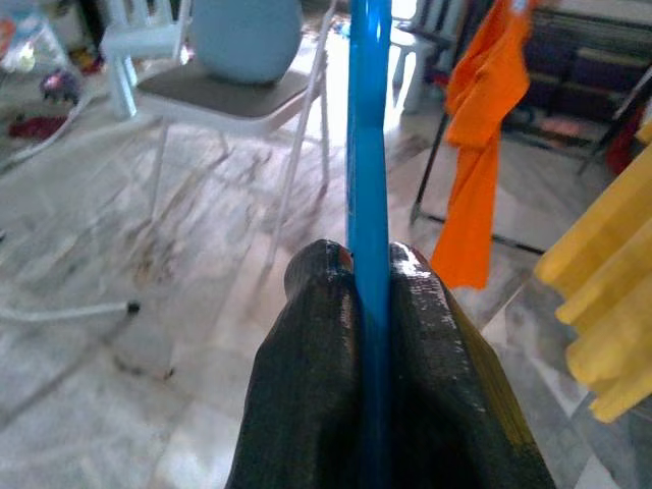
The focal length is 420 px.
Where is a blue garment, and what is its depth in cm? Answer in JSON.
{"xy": [248, 40], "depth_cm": 96.0}
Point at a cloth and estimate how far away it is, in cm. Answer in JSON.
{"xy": [490, 80], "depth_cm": 54.6}
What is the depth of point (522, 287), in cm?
114.3
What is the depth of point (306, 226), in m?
1.257
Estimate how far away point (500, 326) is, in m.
1.042
